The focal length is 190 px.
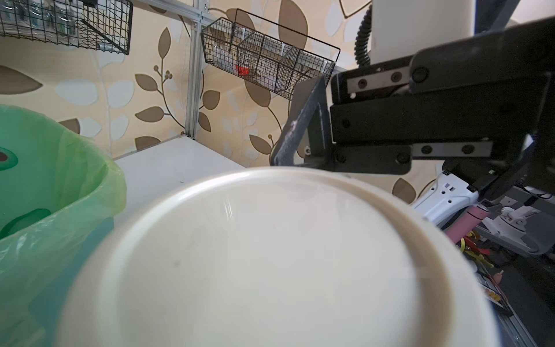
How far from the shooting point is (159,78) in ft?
2.092

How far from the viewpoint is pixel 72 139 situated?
225mm

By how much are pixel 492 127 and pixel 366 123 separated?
0.217ft

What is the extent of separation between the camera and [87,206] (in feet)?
0.560

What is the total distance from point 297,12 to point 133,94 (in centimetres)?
54.2

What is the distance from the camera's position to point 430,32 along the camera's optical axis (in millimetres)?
115

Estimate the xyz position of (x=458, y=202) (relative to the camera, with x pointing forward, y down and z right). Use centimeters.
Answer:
(37.0, 5.3, 34.9)

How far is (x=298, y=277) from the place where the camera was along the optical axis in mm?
61

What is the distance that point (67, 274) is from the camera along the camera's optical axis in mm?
153

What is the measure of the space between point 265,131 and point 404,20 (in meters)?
0.667

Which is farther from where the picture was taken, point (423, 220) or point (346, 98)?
point (346, 98)

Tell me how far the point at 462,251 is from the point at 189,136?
3.786ft

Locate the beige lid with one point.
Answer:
(270, 255)

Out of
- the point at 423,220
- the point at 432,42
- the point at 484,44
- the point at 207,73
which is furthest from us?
the point at 207,73

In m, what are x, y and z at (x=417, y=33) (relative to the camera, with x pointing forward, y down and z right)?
(0.118, -0.080, 0.086)

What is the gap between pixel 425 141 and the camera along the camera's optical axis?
5.12 inches

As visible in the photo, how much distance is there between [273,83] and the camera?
57.3 cm

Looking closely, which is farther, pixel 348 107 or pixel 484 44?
pixel 348 107
